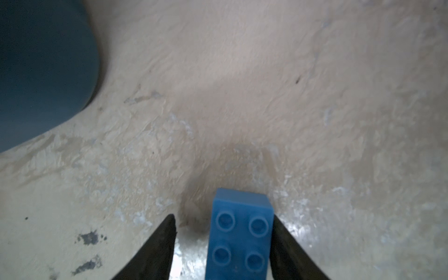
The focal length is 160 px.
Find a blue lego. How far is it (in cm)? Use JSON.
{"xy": [243, 210], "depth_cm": 7.8}
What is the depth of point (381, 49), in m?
0.09
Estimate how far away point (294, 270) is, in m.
0.06
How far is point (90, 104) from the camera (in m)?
0.11
